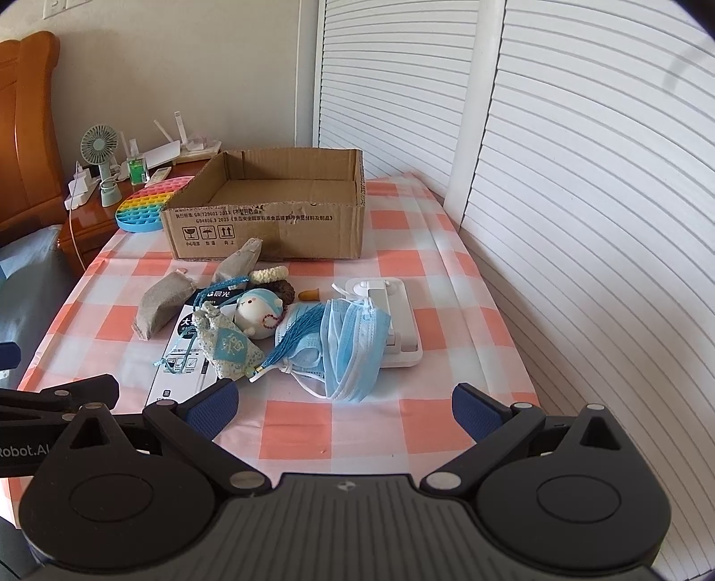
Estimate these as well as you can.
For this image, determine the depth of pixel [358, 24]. 63.3 centimeters
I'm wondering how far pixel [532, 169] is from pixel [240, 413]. 44.8 centimeters
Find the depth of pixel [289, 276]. 39.5 centimeters
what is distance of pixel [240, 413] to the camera 26.1 centimeters
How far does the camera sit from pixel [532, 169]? 36.8 centimeters
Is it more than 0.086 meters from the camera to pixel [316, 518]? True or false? False
